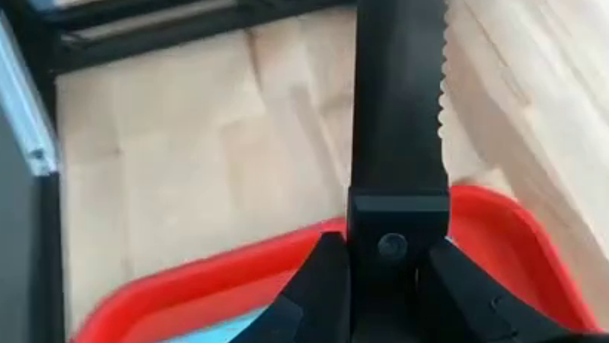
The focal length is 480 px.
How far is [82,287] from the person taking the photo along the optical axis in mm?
376

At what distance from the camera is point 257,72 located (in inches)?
18.06

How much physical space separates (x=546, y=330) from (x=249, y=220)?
33.8 cm

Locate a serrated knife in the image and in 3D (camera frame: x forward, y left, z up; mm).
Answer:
(399, 64), at (92, -18, 21)

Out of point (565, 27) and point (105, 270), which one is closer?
point (105, 270)

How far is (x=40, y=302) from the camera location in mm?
372

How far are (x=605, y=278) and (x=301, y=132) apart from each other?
26.5 centimetres

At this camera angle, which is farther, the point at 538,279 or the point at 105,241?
the point at 105,241

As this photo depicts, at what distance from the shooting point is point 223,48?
47.5 cm

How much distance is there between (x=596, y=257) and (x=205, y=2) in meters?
0.420

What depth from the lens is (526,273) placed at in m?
0.347

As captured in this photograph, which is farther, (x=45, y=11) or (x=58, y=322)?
(x=45, y=11)

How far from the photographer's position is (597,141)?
39.6 centimetres

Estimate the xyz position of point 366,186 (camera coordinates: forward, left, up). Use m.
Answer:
(0.093, -0.012, -0.003)

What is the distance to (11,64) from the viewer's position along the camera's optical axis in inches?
15.76

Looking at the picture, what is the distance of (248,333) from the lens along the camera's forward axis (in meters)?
0.063

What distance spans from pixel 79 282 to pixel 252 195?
148 mm

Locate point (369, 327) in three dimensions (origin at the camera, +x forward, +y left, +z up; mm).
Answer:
(92, -13, -30)
